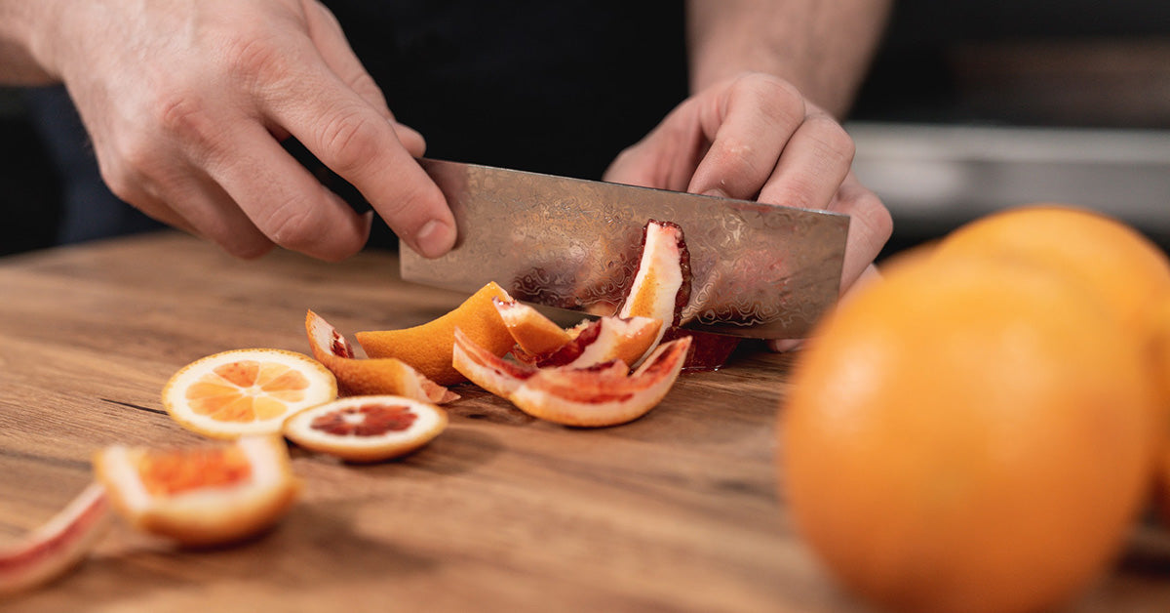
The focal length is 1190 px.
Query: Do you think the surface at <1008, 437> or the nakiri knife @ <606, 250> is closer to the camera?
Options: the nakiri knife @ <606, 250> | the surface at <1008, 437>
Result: the surface at <1008, 437>
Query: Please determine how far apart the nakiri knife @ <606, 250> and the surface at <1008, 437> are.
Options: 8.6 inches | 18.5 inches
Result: 8.6 inches
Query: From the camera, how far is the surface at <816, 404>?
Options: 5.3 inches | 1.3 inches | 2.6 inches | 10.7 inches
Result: 10.7 inches
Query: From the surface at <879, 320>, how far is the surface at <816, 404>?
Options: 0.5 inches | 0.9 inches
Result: 0.9 inches
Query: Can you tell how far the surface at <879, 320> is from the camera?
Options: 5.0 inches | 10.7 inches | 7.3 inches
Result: 10.7 inches
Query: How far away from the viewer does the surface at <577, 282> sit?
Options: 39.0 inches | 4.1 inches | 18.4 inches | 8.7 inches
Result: 18.4 inches
